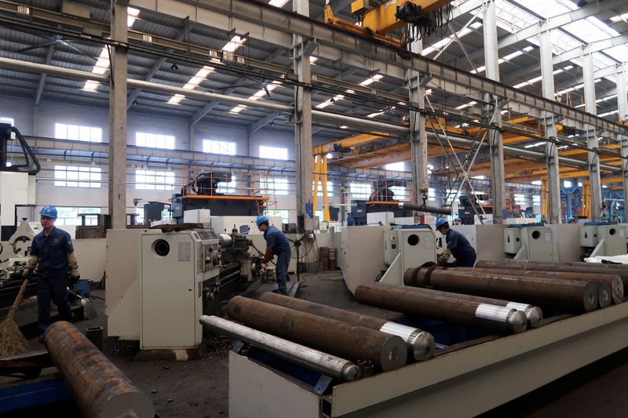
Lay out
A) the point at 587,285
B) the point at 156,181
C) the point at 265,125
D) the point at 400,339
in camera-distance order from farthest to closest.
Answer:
the point at 265,125 → the point at 156,181 → the point at 587,285 → the point at 400,339

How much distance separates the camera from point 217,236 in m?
4.70

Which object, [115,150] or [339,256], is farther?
[339,256]

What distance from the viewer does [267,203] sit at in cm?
1594

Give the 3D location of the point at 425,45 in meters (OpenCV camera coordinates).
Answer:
(3.94, -5.76, 13.23)

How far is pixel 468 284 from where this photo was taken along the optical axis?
2.63 meters

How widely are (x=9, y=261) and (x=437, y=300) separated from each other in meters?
5.77

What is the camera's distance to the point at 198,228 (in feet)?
13.2

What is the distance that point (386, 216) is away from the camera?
11211mm

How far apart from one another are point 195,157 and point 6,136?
9.69 m

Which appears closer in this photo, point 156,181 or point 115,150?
point 115,150

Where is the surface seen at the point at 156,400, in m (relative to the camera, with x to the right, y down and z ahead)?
(-1.18, 1.43, 2.81)

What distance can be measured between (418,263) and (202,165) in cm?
1217

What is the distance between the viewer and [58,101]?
1494cm

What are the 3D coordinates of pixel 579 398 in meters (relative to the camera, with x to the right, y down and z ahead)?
(1.96, 1.40, 2.77)

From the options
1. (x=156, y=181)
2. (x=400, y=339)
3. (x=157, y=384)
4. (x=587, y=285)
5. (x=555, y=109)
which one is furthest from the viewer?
(x=156, y=181)

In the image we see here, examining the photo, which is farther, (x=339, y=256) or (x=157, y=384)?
(x=339, y=256)

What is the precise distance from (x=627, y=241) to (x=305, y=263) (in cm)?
682

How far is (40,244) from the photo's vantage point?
414cm

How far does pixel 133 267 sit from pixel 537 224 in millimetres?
8183

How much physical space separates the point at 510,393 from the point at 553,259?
685cm

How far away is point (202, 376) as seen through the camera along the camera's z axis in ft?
10.6

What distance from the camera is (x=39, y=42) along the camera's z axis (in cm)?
1108
